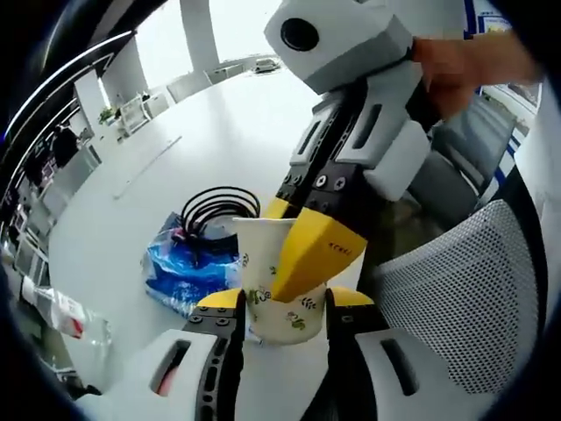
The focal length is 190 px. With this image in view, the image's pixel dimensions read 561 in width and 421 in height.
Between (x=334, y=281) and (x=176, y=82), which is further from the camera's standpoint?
(x=176, y=82)

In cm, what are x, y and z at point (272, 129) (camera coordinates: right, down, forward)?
(-3.6, -20.3, 44.3)

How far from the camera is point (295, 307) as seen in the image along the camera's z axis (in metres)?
0.089

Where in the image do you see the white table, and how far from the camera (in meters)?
(131, 202), 0.322 meters

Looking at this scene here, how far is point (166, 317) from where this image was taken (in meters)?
0.169

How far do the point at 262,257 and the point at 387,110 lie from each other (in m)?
0.087

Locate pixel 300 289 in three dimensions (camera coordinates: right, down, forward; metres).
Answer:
(0.006, 0.036, 0.076)

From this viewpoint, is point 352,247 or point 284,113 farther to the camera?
point 284,113

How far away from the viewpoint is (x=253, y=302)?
94 mm

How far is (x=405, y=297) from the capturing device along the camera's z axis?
0.486 feet

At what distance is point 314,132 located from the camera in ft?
0.366

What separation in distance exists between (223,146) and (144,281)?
0.345 m

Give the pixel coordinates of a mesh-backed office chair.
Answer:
(456,307)

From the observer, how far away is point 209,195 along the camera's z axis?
1.000ft

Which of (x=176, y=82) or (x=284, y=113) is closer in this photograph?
(x=284, y=113)

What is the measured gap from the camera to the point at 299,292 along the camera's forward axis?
0.252 feet

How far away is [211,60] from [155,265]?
3.132 meters

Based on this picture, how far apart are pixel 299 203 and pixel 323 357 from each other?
162 mm

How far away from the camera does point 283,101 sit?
1.972 ft
